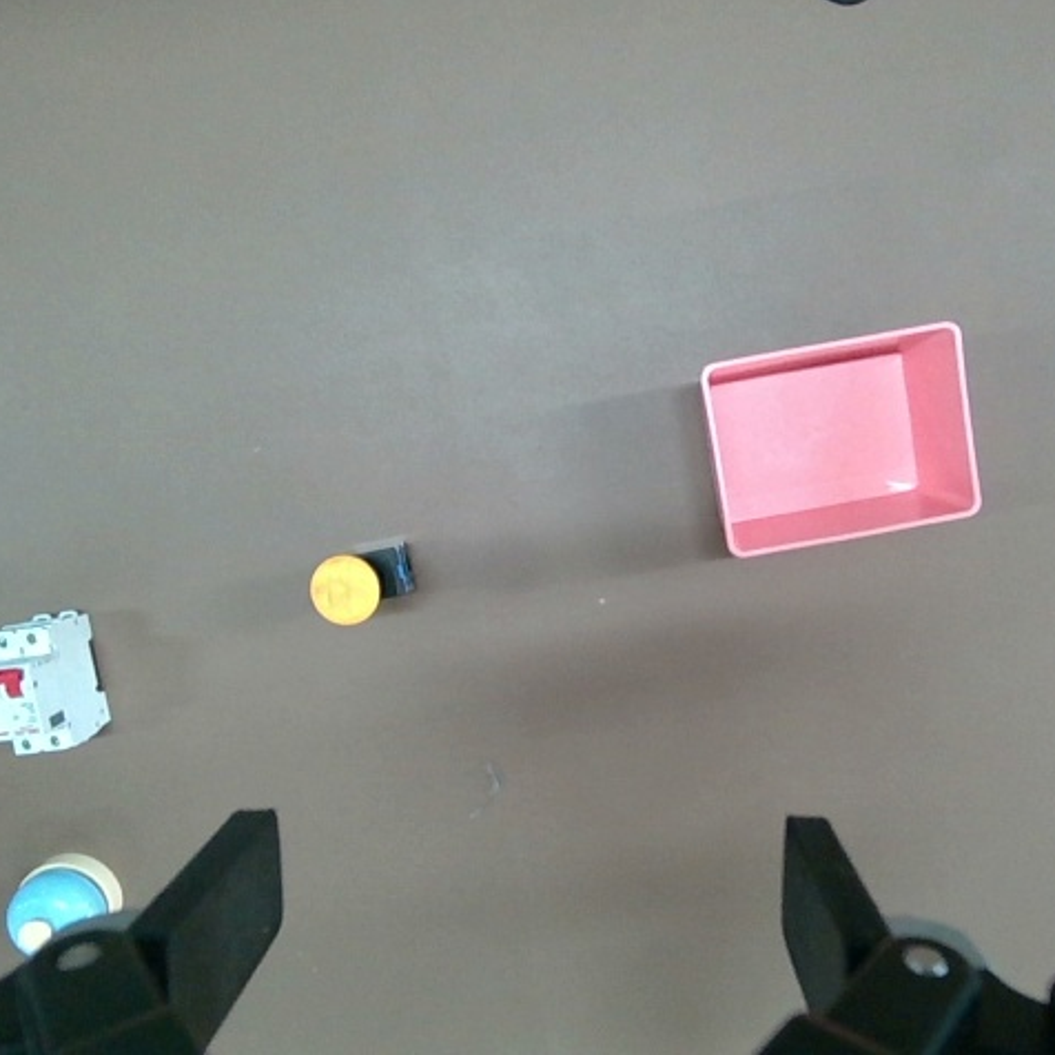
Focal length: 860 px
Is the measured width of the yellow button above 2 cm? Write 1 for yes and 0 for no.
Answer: 1
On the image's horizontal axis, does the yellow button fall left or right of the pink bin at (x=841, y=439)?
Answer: left
